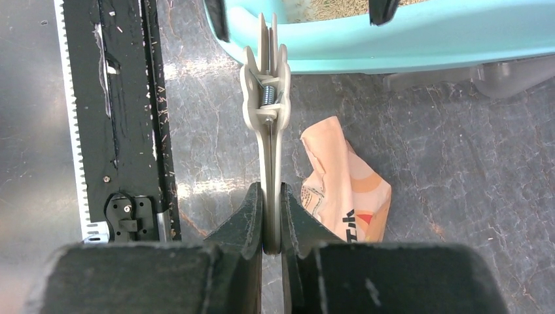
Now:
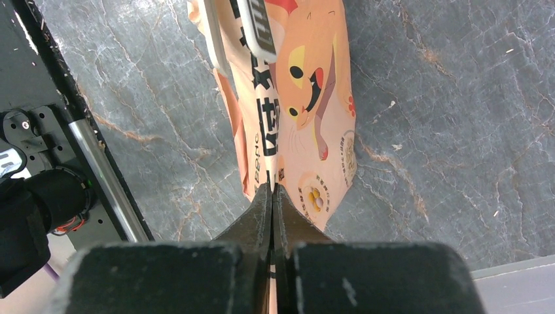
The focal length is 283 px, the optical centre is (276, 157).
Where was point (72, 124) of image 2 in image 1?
[159, 214]
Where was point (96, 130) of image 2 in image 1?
[173, 221]
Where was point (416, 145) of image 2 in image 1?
hidden
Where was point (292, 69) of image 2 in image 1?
hidden
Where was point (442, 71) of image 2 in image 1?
[444, 241]
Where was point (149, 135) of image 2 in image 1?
hidden
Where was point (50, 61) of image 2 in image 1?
[160, 165]
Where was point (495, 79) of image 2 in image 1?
[479, 255]
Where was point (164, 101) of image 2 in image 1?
hidden
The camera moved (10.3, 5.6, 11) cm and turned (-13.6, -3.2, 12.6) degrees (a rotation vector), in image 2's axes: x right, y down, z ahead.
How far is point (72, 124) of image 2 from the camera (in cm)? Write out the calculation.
Same point in image 1: (159, 214)
Lens distortion: small
With the camera's turn undone = (159, 214) rotated by (13.6, 3.2, -12.6) degrees = (187, 167)
Parallax in x = 187 - 72 = 115 px
Pixels from centre = 187 - 276 = -89 px
Depth = (focal length × move right - pixels from centre × move ahead) / parallax = (283 × 10.3 - (-89) × 11) / 115 = (2914.9 - (-979)) / 115 = 3893.9 / 115 = 33.9 cm
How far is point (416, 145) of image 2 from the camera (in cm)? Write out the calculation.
Same point in image 1: hidden, so can't triangulate
Estimated depth ≈ 30.7 cm
